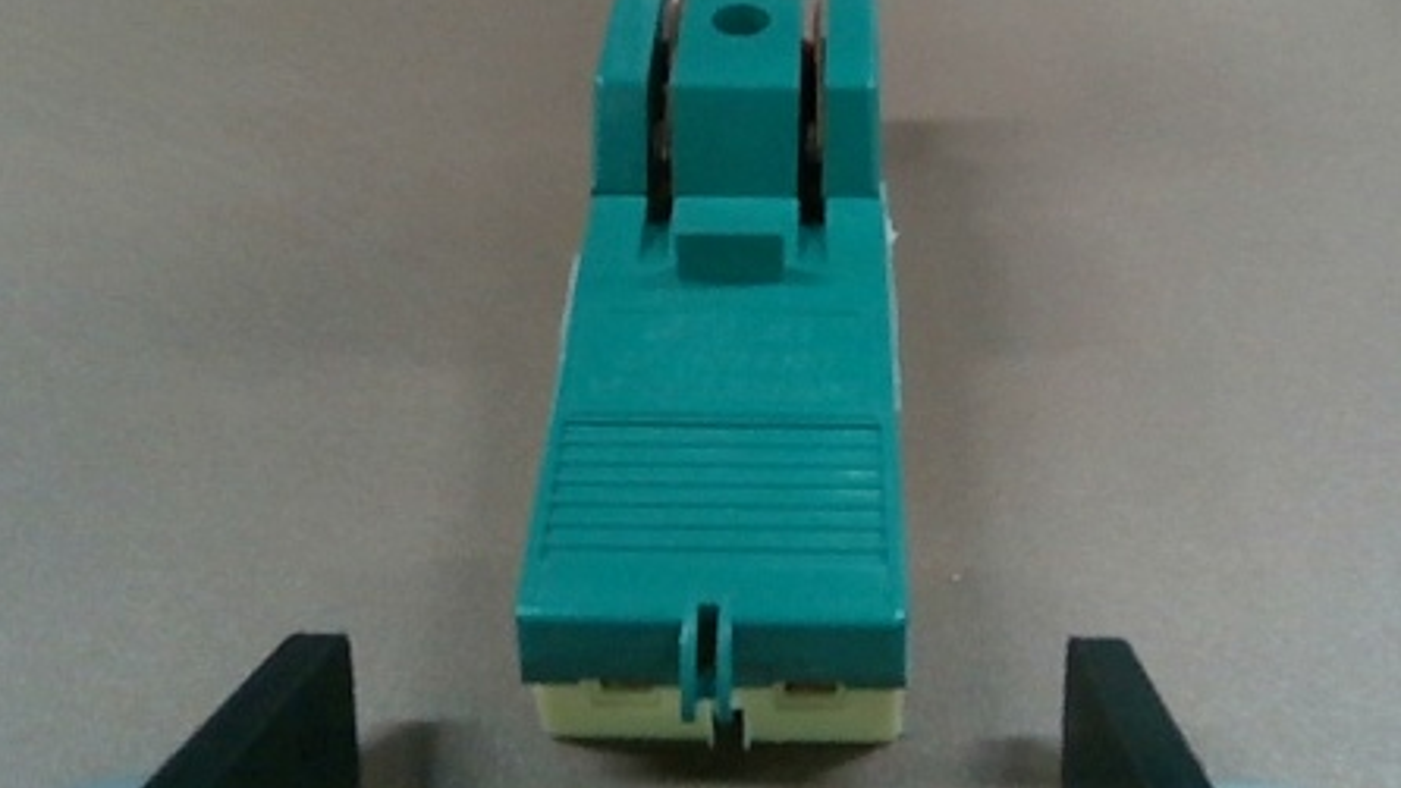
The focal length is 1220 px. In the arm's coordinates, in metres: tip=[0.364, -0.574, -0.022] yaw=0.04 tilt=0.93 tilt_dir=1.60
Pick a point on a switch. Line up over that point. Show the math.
Switch: at (724, 428)
Spot straight below the gripper: (712, 712)
Gap right in the picture: about 0.003 m
Gap up in the picture: about 0.016 m
Picture right, in the arm's axes = (cos(yaw), sin(yaw)) = (cos(0.04), sin(0.04)) = (0.999, 0.040)
Picture up, in the arm's axes = (-sin(yaw), cos(yaw)) = (-0.040, 0.999)
Move = gap right * picture right + gap up * picture up = 0.003 * (0.999, 0.040) + 0.016 * (-0.040, 0.999) = (0.002, 0.016) m
Goal = tip + move = (0.364, -0.574) + (0.002, 0.016) = (0.366, -0.558) m
Distance to move = sqrt(0.002^2 + 0.016^2) = 0.016 m
Lined up before moving (within 0.02 m)? 0.016 < 0.02, so yes
